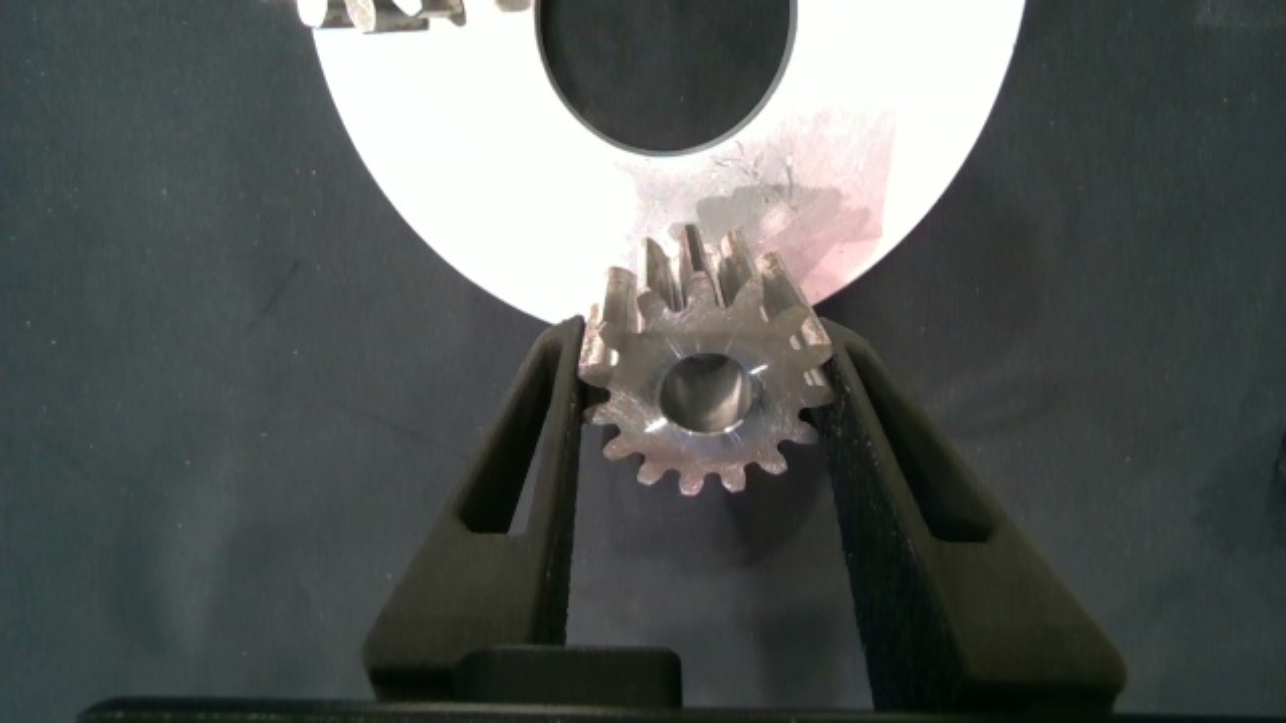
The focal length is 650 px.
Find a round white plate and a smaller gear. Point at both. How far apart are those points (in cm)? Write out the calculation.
Round white plate: pixel (483, 181), depth ≈ 14.0 cm
Smaller gear: pixel (702, 392), depth ≈ 10.9 cm
Difference in the image plane ≈ 6.2 cm
Depth difference = 14.0 - 10.9 = 3.1 cm
Total distance = √(difference in the image plane² + depth difference²) = √(6.2² + 3.1²) = 6.9 cm
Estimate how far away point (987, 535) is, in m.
0.079
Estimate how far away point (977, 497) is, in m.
0.083
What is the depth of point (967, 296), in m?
0.159
